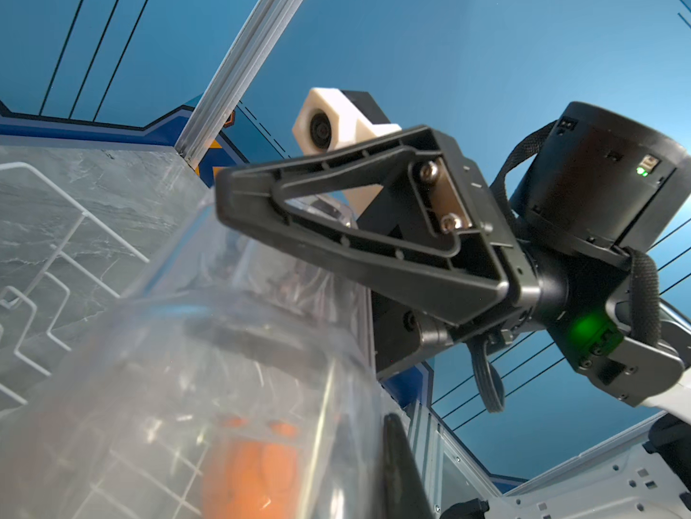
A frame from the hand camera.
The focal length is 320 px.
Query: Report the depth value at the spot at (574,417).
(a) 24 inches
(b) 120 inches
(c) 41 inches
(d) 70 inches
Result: a
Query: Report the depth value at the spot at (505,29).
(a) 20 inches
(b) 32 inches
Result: a
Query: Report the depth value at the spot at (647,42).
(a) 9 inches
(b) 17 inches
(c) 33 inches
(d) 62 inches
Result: b
